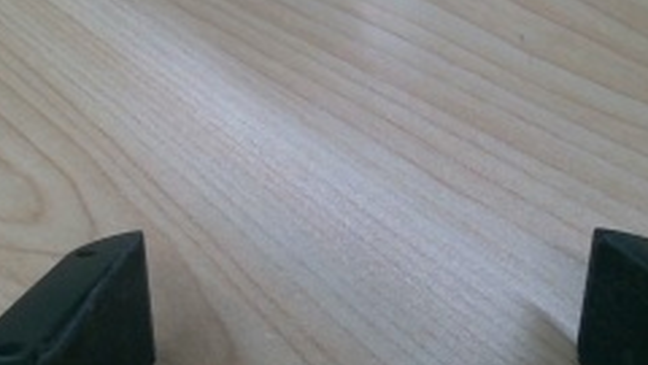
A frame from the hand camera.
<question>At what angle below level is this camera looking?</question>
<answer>57°</answer>
